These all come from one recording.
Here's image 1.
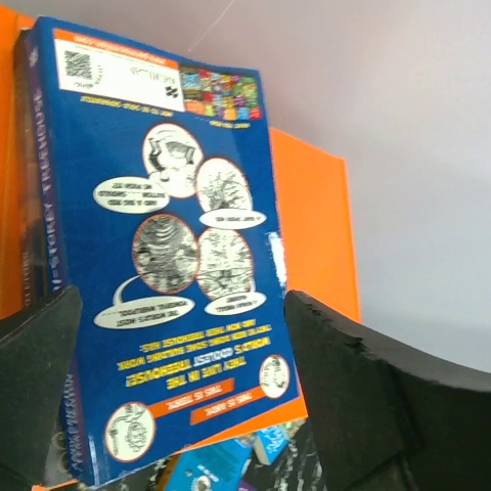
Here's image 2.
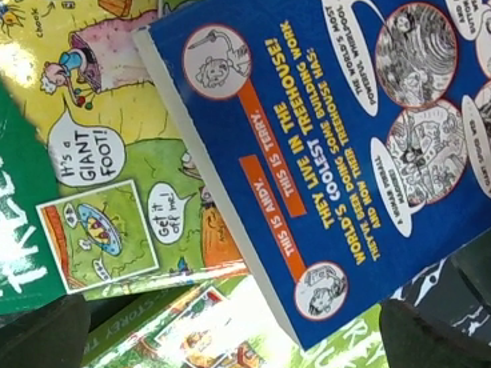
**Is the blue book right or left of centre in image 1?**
Left.

